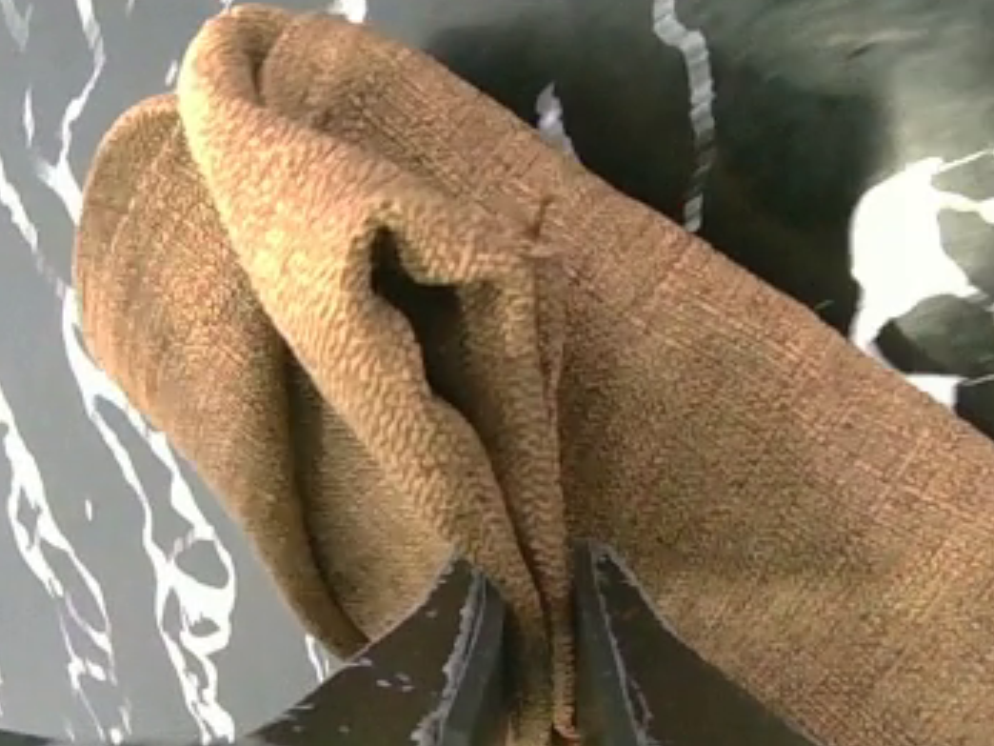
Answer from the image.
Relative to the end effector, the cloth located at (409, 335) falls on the left.
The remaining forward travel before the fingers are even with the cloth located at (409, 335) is 0.9 cm.
